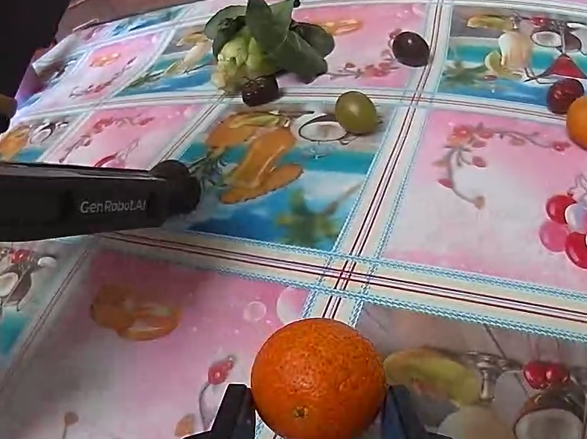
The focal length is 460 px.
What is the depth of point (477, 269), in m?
0.181
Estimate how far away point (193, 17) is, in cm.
43.7
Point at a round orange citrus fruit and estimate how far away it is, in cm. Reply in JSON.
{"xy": [318, 382], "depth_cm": 10.7}
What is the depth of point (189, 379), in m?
0.173
